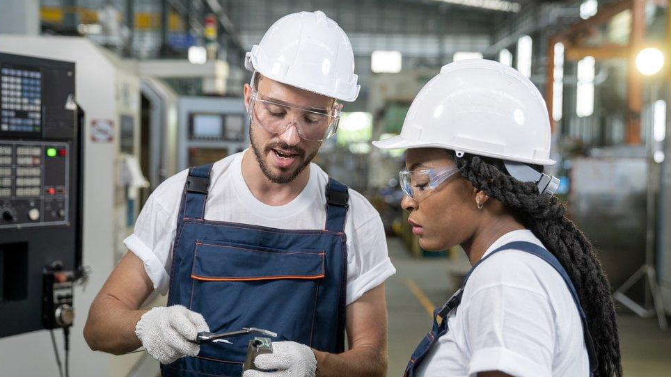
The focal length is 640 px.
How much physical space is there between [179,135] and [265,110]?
193 inches

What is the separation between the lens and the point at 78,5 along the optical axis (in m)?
13.4

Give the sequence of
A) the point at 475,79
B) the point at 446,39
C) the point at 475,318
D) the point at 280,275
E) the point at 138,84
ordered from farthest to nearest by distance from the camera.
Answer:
the point at 446,39, the point at 138,84, the point at 280,275, the point at 475,79, the point at 475,318

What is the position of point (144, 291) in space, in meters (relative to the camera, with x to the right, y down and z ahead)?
(-0.52, 0.28, 1.76)

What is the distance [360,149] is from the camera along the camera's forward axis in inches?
642

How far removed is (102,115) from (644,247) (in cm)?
556

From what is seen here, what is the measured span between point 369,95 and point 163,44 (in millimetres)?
6468

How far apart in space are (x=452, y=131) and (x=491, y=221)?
20cm

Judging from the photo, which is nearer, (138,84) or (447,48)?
(138,84)

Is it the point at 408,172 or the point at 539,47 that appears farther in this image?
the point at 539,47

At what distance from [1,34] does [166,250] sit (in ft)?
6.93

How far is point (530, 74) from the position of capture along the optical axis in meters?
17.4

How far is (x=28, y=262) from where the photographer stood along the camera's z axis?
2234mm

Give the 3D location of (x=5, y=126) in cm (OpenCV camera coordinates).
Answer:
(-108, -20, 212)

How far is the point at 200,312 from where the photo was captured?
1668 millimetres

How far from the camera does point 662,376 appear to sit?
4687 millimetres

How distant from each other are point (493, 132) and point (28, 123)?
1637mm

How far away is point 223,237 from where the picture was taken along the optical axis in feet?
5.60

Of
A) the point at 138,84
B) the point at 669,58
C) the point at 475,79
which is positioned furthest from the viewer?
the point at 669,58

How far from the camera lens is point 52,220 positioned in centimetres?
228

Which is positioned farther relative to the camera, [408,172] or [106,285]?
[106,285]

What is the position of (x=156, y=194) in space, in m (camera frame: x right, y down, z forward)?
(-0.50, 0.02, 1.79)

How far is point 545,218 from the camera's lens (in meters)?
1.27
